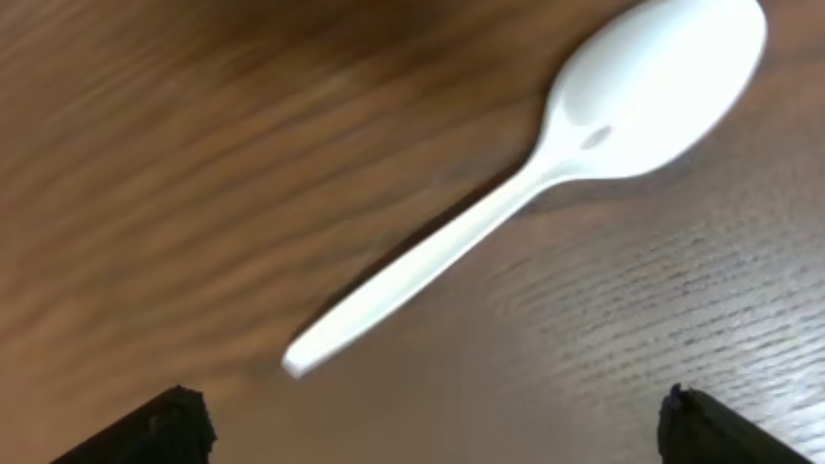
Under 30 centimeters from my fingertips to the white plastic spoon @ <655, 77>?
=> yes
